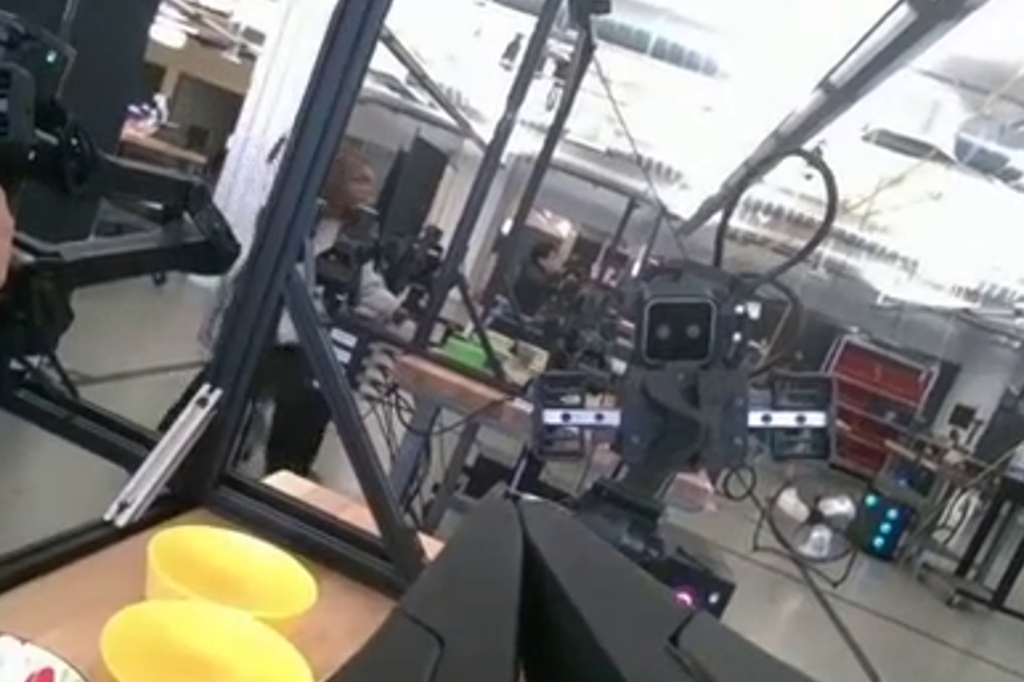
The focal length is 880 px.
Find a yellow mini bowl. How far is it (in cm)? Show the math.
Location: (194, 664)
Edge pixels: (102, 659), (303, 659)
Apparent size = 303 - 102 = 201 px
Real size ≈ 12.5 cm
Distance = focal length × real size / apparent size = 880 × 12.5 / 201 = 54.7 cm
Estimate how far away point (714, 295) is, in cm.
57.1
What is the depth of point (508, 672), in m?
0.064
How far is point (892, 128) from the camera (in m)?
4.327
